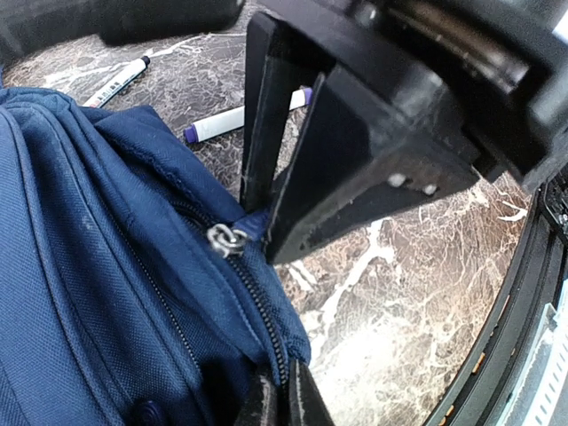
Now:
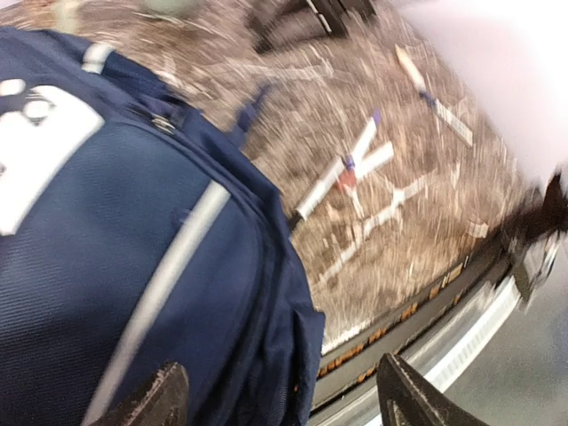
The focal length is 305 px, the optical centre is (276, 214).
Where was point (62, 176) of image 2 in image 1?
out of view
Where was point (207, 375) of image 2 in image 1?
out of view
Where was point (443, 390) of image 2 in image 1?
out of view
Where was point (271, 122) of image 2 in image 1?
hidden
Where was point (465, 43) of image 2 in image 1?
out of view
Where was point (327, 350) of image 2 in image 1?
out of view
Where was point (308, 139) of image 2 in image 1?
hidden
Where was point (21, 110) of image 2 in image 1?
out of view
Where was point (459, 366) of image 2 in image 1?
out of view
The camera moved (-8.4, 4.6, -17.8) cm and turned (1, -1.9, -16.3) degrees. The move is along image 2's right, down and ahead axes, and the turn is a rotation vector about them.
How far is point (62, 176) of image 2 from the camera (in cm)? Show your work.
Match in image 1: out of view, so can't triangulate
Depth by eye ≈ 16.7 cm
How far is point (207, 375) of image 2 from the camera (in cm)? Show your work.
Match in image 1: out of view, so can't triangulate
Depth by eye ≈ 17.2 cm
